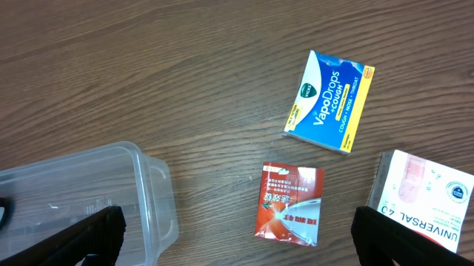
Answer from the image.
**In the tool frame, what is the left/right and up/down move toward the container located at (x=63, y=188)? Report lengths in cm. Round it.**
left 25cm, then down 15cm

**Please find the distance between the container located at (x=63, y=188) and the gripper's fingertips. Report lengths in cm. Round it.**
36cm

